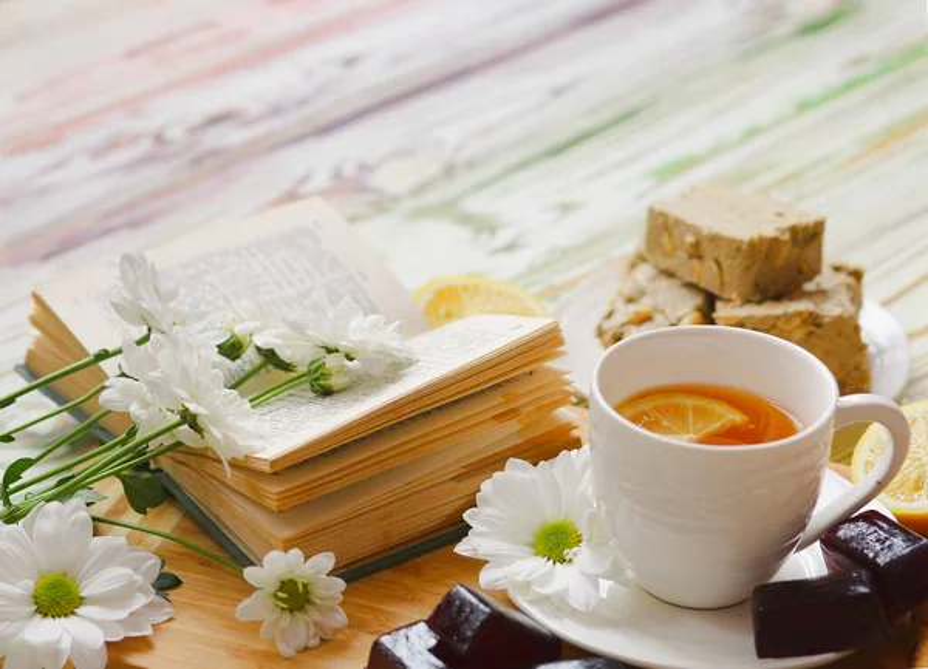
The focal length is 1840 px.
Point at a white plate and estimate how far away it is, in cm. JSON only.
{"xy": [607, 283], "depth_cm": 89.8}
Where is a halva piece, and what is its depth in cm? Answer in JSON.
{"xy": [735, 243], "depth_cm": 80.9}
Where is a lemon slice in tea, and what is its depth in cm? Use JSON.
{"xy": [682, 414], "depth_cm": 63.4}
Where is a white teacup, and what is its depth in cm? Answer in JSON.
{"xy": [723, 487], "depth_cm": 58.7}
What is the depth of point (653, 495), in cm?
59.7
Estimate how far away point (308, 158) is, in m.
1.082
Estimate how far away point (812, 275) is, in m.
0.830
